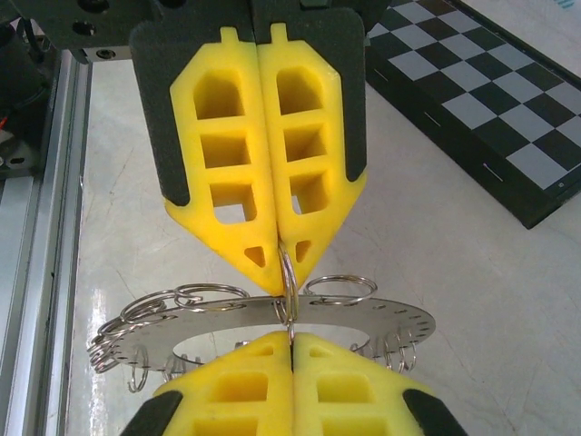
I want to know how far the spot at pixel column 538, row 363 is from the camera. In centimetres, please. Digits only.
26.0
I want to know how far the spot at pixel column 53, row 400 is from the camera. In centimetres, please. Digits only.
22.2
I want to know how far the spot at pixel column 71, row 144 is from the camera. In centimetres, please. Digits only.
32.8
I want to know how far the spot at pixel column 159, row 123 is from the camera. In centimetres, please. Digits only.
7.9
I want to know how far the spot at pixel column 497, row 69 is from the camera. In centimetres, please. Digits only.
38.8
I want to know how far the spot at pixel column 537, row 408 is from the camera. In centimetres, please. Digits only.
24.3
